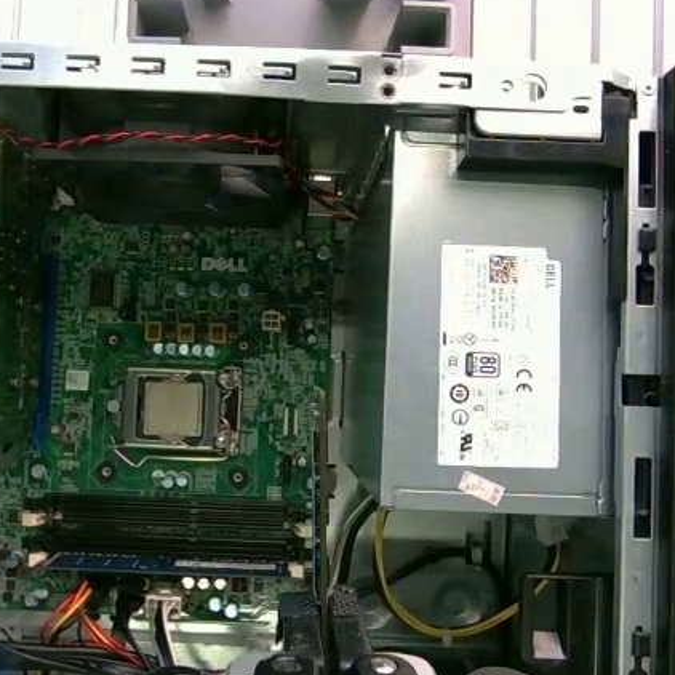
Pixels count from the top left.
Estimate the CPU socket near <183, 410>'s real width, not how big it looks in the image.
4 cm.
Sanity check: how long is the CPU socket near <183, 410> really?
6 cm.
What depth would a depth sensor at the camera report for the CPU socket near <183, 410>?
36 cm.
